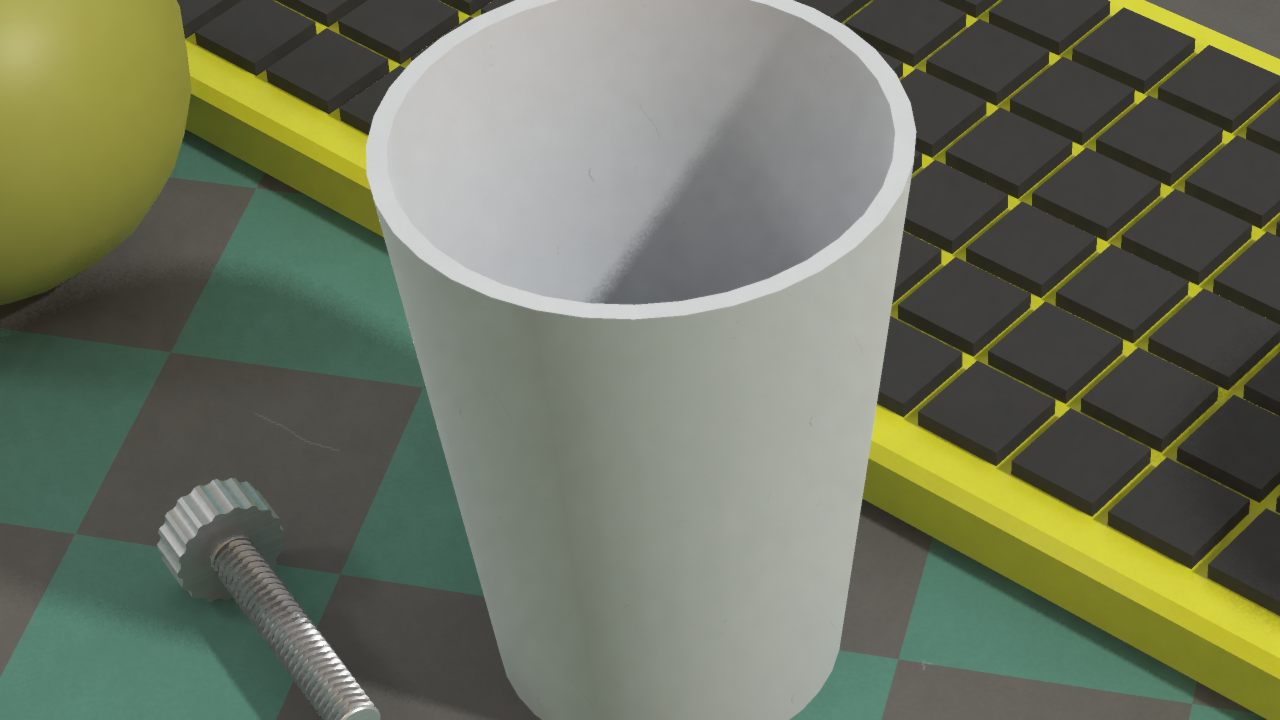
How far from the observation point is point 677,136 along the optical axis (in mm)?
567

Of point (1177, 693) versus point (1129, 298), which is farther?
point (1129, 298)

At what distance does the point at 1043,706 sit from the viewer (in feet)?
1.890

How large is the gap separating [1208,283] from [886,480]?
70 millimetres

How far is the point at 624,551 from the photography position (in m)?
0.534

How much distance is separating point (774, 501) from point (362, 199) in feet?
0.516

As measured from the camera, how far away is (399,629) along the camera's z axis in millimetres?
595

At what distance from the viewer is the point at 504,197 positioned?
563mm

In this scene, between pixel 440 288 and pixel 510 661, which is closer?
pixel 440 288

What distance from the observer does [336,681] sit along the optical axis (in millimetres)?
569

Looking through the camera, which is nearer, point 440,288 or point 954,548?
point 440,288

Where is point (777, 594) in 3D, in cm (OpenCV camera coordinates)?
(2.0, 3.5, 54.9)

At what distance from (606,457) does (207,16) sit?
0.687 ft

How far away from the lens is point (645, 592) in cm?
54.1

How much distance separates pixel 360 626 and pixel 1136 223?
5.99 inches

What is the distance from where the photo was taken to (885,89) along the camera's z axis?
0.531 meters

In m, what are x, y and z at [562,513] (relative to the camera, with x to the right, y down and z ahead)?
(-0.011, 0.022, 0.531)
